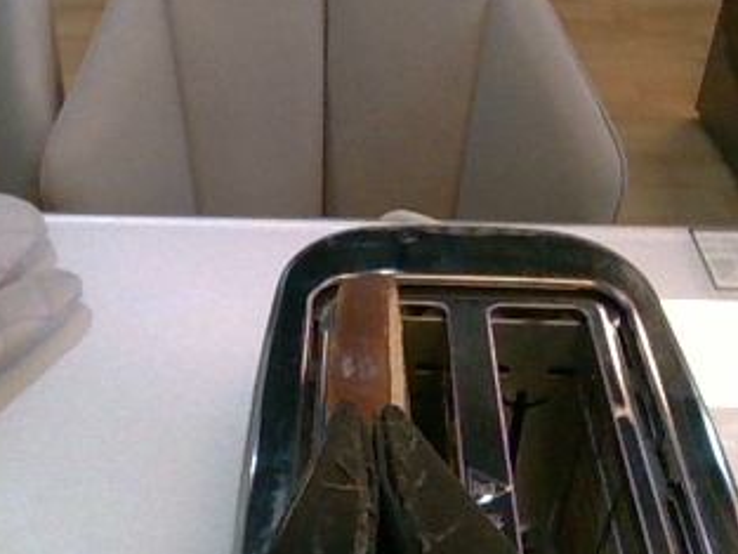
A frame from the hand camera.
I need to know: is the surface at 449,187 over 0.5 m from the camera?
yes
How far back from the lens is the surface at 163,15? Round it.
80 cm
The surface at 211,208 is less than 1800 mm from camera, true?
yes
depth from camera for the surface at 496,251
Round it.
39 cm
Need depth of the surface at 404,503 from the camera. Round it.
8 cm
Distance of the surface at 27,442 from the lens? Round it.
54 cm
